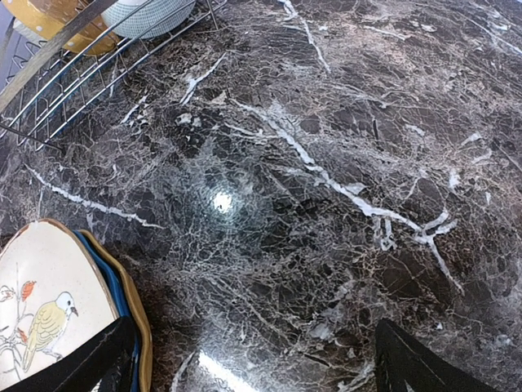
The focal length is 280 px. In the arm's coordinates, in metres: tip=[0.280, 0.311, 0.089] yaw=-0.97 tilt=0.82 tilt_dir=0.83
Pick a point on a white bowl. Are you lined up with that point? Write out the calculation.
White bowl: at (155, 11)
Going straight down, the gripper lands at: (284, 319)
Error right in the picture: about -0.098 m
Error up in the picture: about 0.256 m
Picture right, in the arm's axes = (cos(yaw), sin(yaw)) = (cos(-0.97), sin(-0.97)) = (0.565, -0.825)
Picture up, in the arm's axes = (-sin(yaw), cos(yaw)) = (0.825, 0.565)
Move = error right * picture right + error up * picture up = -0.098 * (0.565, -0.825) + 0.256 * (0.825, 0.565) = (0.156, 0.225) m
Target = tip + move = (0.280, 0.311) + (0.156, 0.225) = (0.436, 0.536) m
Length of the move = sqrt(0.156^2 + 0.225^2) = 0.274 m
Lined up (within 0.02 m)? 0.274 >= 0.02, so no
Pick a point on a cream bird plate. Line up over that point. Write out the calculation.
Cream bird plate: at (57, 304)
Going straight down, the gripper lands at: (284, 319)
Error right in the picture: about -0.171 m
Error up in the picture: about -0.003 m
Picture right, in the arm's axes = (cos(yaw), sin(yaw)) = (cos(-0.97), sin(-0.97)) = (0.565, -0.825)
Picture up, in the arm's axes = (-sin(yaw), cos(yaw)) = (0.825, 0.565)
Move = error right * picture right + error up * picture up = -0.171 * (0.565, -0.825) + (-0.003) * (0.825, 0.565) = (-0.099, 0.139) m
Target = tip + move = (0.280, 0.311) + (-0.099, 0.139) = (0.181, 0.450) m
Length of the move = sqrt((-0.099)^2 + 0.139^2) = 0.171 m
Lined up already (within 0.02 m)? 0.171 >= 0.02, so no
